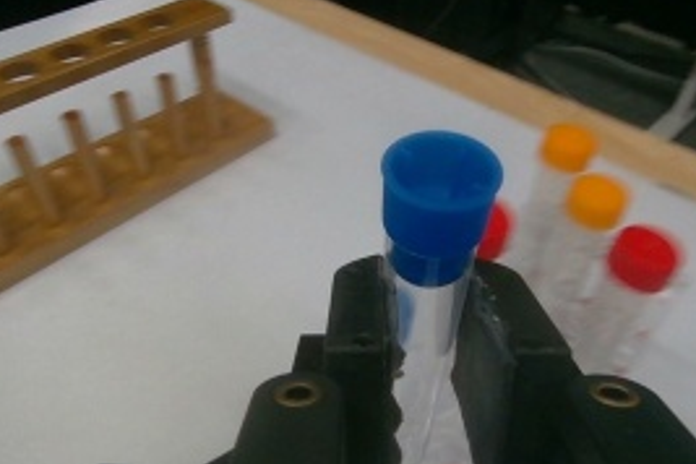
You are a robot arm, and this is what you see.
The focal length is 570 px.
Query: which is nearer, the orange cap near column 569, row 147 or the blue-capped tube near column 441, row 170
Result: the blue-capped tube
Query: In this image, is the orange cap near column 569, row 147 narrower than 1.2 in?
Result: yes
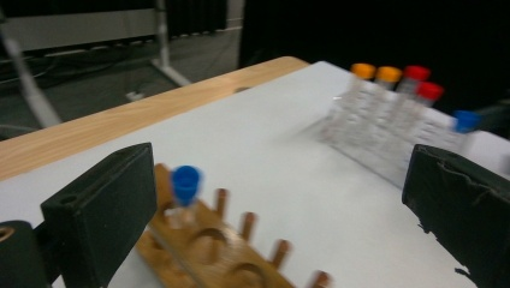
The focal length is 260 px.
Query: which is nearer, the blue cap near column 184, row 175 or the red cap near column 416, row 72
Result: the blue cap
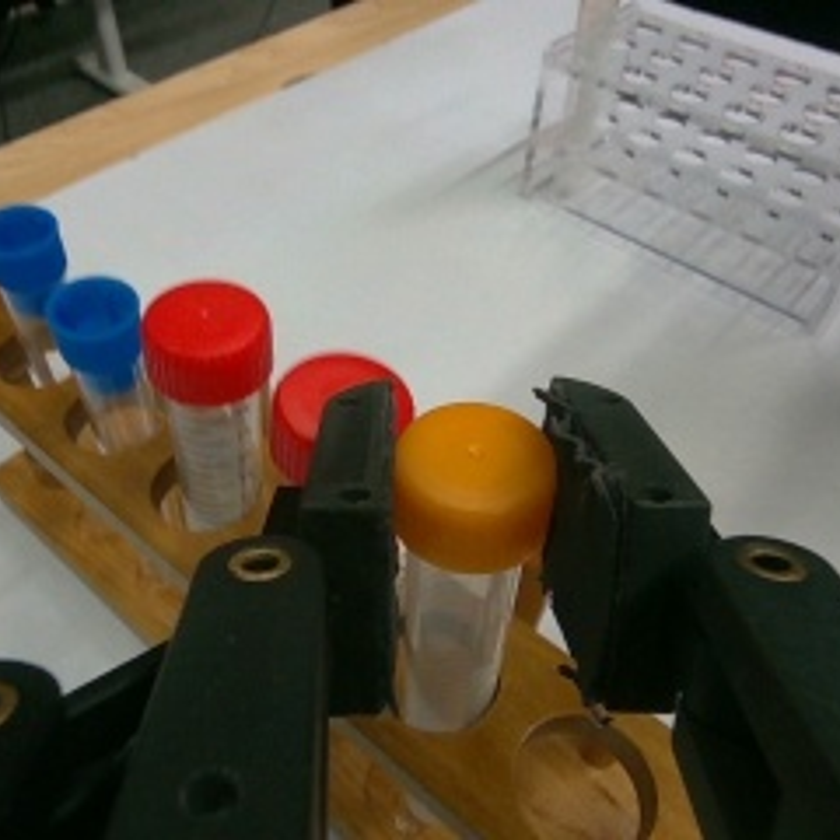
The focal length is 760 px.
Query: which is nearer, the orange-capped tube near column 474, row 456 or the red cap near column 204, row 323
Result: the orange-capped tube
